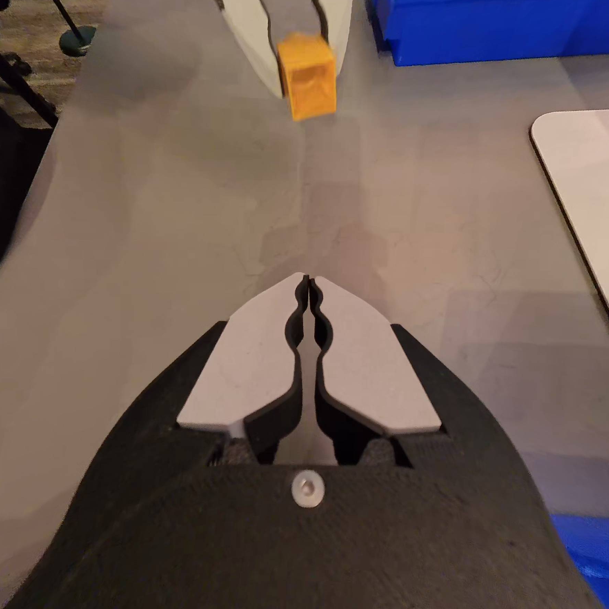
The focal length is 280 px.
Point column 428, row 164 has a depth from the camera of 230 mm.
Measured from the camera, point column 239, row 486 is 52 mm away.
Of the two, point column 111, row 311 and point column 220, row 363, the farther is point column 111, row 311.
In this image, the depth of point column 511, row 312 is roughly 186 mm.
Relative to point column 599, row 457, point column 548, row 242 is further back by 45 mm.
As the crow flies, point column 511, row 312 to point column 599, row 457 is 89 mm.
